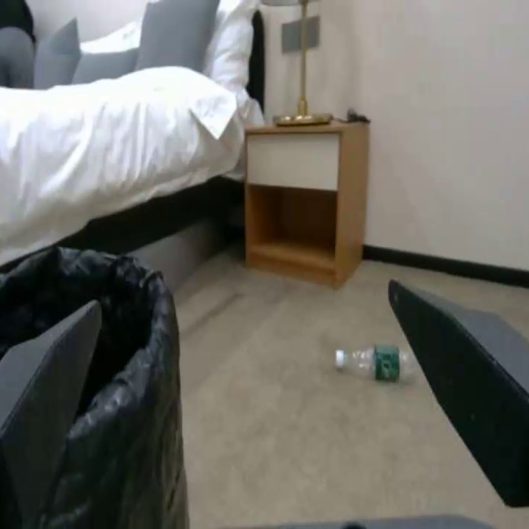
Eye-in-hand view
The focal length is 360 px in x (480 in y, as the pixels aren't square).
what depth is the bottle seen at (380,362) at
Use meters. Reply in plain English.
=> Along the camera's viewing axis, the bottle seen at (380,362) is 0.862 m out.
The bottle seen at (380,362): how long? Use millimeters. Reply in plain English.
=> The physical length of the bottle seen at (380,362) comes to roughly 204 mm.
